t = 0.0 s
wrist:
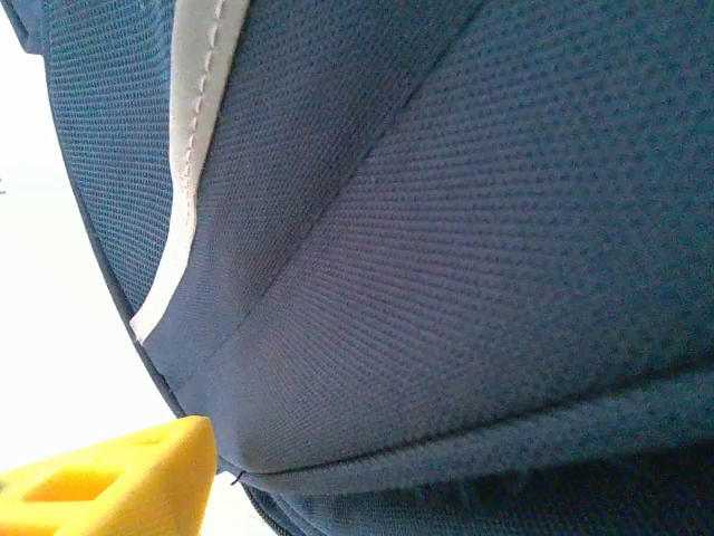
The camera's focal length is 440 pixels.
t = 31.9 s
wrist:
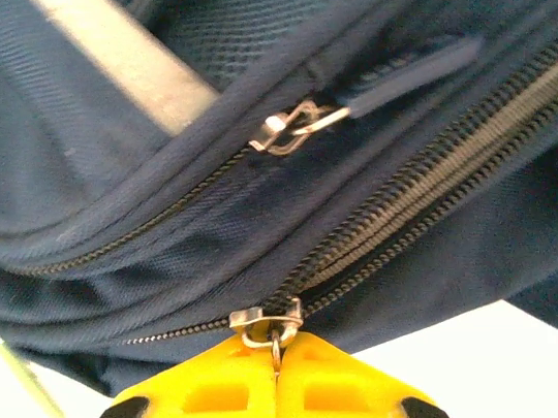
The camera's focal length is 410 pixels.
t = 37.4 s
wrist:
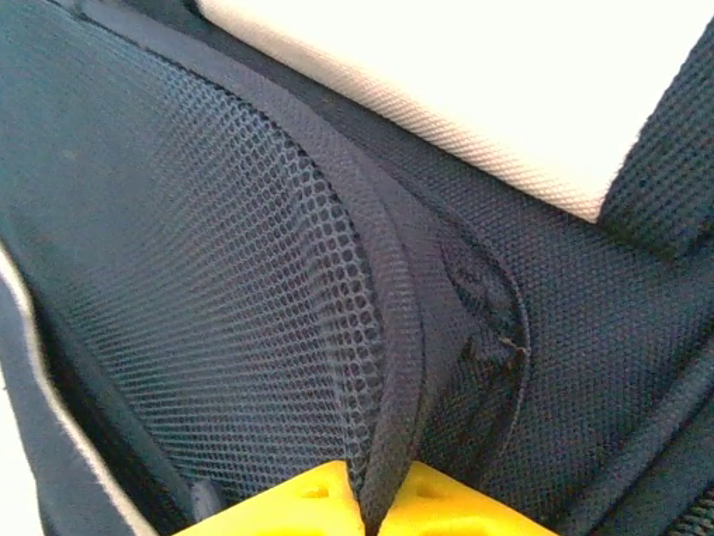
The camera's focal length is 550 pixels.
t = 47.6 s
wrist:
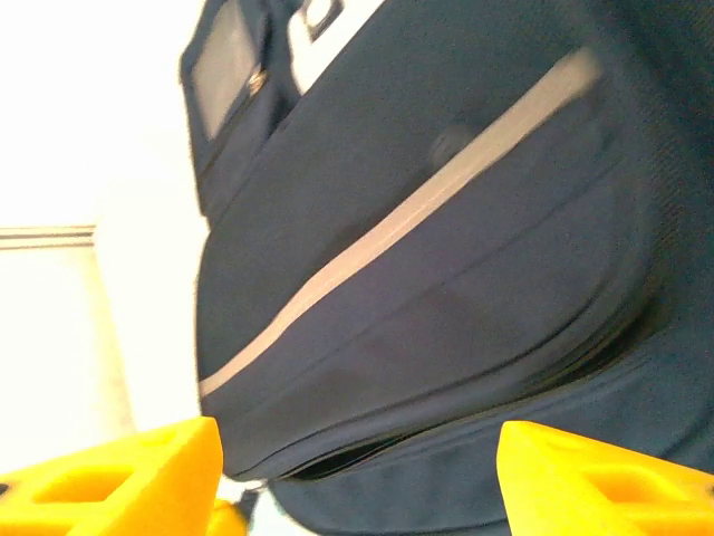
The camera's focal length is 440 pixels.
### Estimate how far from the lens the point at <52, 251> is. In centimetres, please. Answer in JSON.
{"result_cm": 79.2}

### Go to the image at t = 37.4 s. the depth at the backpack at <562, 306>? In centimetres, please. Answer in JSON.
{"result_cm": 9.8}

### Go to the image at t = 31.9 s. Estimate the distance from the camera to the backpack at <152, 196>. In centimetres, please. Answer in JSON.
{"result_cm": 7.8}

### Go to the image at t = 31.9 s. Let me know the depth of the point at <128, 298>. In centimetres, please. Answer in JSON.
{"result_cm": 9.2}

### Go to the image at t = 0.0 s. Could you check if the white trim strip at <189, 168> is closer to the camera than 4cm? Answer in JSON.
{"result": false}

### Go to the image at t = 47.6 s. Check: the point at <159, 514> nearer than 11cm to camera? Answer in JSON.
{"result": true}

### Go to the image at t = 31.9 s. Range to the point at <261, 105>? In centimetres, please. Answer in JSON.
{"result_cm": 7.4}

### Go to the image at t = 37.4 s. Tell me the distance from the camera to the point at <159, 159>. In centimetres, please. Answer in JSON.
{"result_cm": 11.9}

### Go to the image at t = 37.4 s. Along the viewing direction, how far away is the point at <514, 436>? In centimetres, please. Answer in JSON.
{"result_cm": 10.0}

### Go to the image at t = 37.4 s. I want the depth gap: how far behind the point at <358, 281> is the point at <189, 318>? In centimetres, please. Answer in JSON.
{"result_cm": 3.7}

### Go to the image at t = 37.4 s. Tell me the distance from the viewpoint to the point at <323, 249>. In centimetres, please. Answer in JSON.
{"result_cm": 8.7}

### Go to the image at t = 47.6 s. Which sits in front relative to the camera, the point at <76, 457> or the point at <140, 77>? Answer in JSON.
{"result": "point at <76, 457>"}

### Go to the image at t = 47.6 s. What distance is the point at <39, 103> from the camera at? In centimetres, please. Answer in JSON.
{"result_cm": 49.8}

